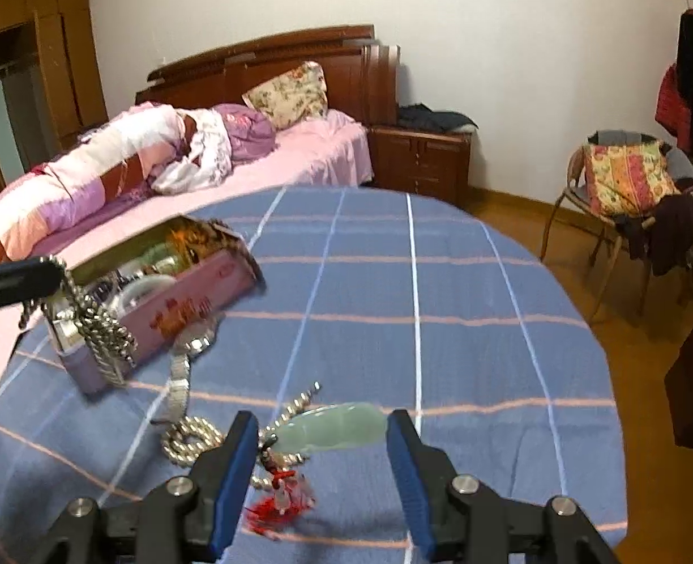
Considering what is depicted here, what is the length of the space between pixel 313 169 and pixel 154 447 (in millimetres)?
1177

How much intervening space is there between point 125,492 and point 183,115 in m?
1.359

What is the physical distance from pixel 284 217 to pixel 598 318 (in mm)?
1344

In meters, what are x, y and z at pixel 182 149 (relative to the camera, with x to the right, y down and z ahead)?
(-0.590, -0.512, 1.120)

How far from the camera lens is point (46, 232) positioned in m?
0.752

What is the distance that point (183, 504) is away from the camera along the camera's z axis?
0.057 m

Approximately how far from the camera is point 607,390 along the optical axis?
0.194 m

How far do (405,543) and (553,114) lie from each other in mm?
2219

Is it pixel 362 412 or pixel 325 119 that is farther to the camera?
pixel 325 119

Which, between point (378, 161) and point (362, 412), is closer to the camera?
point (362, 412)

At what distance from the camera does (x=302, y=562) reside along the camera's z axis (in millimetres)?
127

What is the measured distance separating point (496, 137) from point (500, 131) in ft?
0.161

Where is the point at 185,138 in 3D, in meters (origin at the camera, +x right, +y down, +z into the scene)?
(-0.580, -0.560, 1.126)

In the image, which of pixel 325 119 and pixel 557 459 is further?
pixel 325 119

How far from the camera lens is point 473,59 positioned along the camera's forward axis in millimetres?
1607

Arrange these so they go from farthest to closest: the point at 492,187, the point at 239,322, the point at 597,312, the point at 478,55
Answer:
1. the point at 492,187
2. the point at 478,55
3. the point at 597,312
4. the point at 239,322

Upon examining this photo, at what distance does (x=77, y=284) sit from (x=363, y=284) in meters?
0.315

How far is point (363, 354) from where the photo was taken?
25.3cm

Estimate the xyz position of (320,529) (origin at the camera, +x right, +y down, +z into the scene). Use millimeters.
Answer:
(-11, 125, 144)

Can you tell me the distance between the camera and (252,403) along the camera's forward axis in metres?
0.218

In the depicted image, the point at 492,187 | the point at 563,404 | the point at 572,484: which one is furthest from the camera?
the point at 492,187

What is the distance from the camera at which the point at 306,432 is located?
11.2 cm

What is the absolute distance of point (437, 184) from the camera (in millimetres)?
1739
